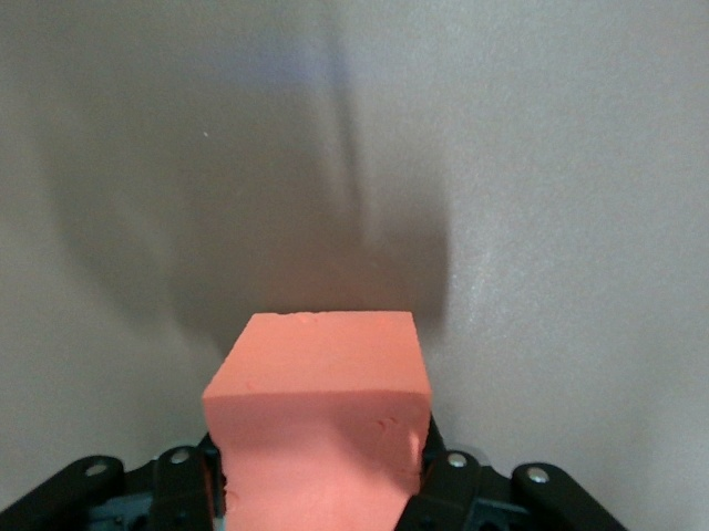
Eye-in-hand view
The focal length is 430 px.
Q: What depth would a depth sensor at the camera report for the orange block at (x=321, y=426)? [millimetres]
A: 111
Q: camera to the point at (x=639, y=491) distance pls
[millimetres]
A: 188
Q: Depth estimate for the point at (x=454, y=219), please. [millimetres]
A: 156
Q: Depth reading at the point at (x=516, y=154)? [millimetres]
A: 148
